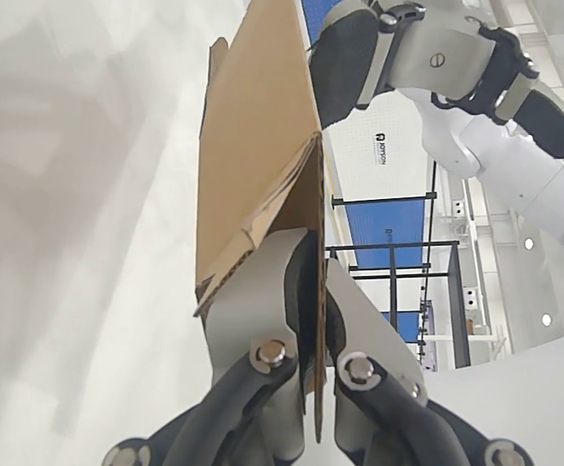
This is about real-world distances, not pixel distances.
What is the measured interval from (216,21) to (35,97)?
28.9 cm

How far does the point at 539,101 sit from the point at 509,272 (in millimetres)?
5579

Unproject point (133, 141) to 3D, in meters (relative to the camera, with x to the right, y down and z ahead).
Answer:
(-0.106, -0.065, 0.294)

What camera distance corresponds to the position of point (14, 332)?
0.191 m

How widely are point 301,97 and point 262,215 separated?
4.2 cm

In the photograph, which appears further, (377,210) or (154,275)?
(377,210)

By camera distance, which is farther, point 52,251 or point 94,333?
point 94,333

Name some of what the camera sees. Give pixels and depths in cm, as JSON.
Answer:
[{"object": "carton", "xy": [254, 154], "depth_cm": 11.2}]

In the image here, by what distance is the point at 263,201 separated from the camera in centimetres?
9.8

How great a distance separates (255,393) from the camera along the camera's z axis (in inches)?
3.10

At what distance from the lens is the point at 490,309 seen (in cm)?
488.1

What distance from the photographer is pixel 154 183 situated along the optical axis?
0.317 m

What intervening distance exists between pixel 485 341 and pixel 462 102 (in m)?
5.374

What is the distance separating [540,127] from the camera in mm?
202

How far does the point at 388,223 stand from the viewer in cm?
405.0

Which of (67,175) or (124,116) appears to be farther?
(124,116)

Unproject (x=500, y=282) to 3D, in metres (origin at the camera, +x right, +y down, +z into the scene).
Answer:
(2.928, 0.656, 4.948)

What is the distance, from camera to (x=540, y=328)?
176.33 inches
